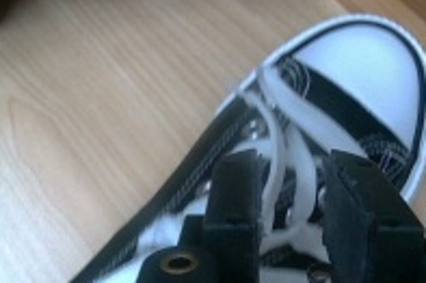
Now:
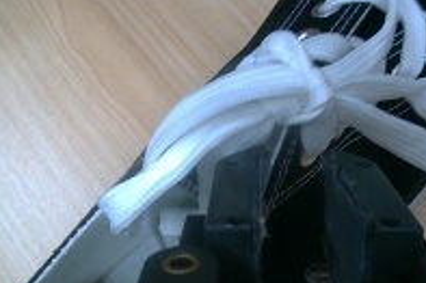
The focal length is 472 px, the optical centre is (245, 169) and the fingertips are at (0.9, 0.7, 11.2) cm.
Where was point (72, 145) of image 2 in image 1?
[13, 252]
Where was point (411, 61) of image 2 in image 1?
[302, 205]
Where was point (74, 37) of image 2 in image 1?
[22, 148]
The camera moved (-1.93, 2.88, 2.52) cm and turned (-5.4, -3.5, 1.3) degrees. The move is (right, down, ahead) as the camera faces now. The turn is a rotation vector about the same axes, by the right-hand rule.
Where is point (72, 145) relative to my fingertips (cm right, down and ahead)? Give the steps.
In image 1: (13, 252)
Lens distortion: small
Without the rotation = (13, 252) rotated by (5.4, 3.5, -1.3) degrees = (52, 210)
Shift in y = 210 - 145 = 65 px
Pixels from centre = 210 - 169 = 41 px
Depth = (focal length * move down - pixels from centre * move ahead) / shift = (472 * 2.88 - 41 * 2.52) / 65 = (1359.36 - 103.32) / 65 = 1256.04 / 65 = 19.3 cm
Right of the camera = (x - centre x) * depth / focal length = (72 - 245) * 19.3 / 472 = -7.1 cm
Down from the camera = (y - centre y) * depth / focal length = (145 - 169) * 19.3 / 472 = -1.0 cm
Offset = (right, down, depth) - fingertips = (-7.1, -1.0, 19.3) - (0.9, 0.7, 11.2) = (-8.0, -1.7, 8.1) cm
Between the fingers? no
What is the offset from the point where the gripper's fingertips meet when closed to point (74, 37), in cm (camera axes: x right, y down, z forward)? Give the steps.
In image 1: (22, 148)
Lens distortion: small
Without the rotation = (22, 148) rotated by (5.4, 3.5, -1.3) degrees = (54, 109)
Shift in y = 109 - 37 = 72 px
Pixels from centre = 109 - 169 = -60 px
Depth = (focal length * move down - pixels from centre * move ahead) / shift = (472 * 2.88 - (-60) * 2.52) / 72 = (1359.36 - (-151.2)) / 72 = 1510.56 / 72 = 21.0 cm
Right of the camera = (x - centre x) * depth / focal length = (74 - 245) * 21.0 / 472 = -7.6 cm
Down from the camera = (y - centre y) * depth / focal length = (37 - 169) * 21.0 / 472 = -5.9 cm
Offset = (right, down, depth) - fingertips = (-7.6, -5.9, 21.0) - (0.9, 0.7, 11.2) = (-8.5, -6.6, 9.8) cm
Between the fingers? no
